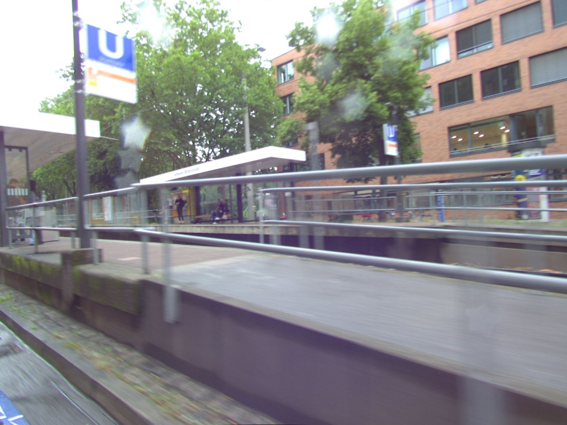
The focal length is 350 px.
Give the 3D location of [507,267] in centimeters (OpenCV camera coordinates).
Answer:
(549, 131, 894)

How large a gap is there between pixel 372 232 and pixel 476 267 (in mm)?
3003

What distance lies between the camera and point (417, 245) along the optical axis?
10.9 m

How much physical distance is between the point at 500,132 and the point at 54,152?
30.8 meters

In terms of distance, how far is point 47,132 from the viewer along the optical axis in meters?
8.38

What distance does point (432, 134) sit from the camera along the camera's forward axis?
26810 millimetres

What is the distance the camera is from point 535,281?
7674 mm

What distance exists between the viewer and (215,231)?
1604 cm

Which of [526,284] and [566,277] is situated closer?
[526,284]

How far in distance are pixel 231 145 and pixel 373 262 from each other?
19219 millimetres

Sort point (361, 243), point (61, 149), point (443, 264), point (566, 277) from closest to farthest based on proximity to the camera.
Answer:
point (566, 277) < point (443, 264) < point (61, 149) < point (361, 243)

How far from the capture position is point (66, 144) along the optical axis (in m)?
9.61

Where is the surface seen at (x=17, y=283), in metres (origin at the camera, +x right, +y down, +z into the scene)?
(-5.11, 1.33, 6.57)

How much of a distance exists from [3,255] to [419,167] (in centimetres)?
2644

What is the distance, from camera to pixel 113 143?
25791 mm

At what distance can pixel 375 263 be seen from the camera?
1027 centimetres

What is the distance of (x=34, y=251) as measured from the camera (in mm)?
6123

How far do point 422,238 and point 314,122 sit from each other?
24.5 ft

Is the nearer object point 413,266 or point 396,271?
point 396,271

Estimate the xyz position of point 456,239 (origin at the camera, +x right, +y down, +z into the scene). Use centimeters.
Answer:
(479, 74, 1004)

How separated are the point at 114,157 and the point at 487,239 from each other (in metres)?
29.7

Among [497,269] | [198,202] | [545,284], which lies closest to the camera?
[545,284]

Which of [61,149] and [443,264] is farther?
[61,149]
